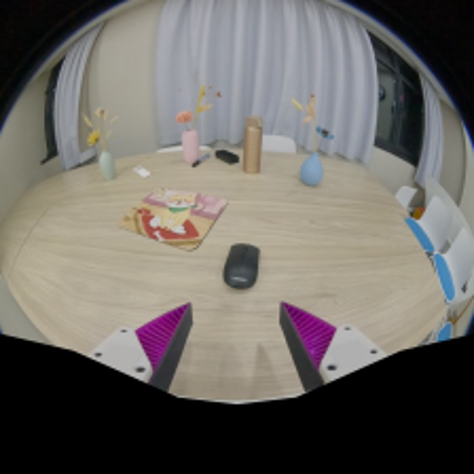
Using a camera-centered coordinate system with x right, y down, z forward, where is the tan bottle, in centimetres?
5.4, -32.2, 58.1
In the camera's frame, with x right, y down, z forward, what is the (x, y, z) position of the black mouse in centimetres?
0.5, 5.6, 30.9
